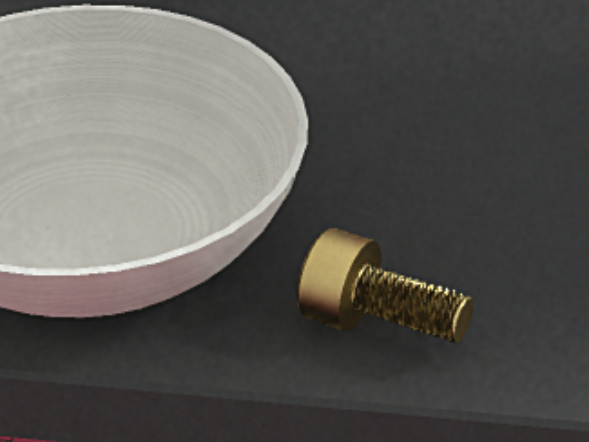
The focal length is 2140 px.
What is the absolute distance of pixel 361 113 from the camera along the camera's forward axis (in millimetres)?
785

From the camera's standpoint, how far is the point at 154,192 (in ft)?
2.434

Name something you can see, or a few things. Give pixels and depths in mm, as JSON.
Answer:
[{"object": "bolt", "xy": [363, 288], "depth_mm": 677}, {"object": "bowl", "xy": [78, 156], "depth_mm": 755}]

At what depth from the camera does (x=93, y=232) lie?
72.5cm

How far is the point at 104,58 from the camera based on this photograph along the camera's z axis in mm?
759
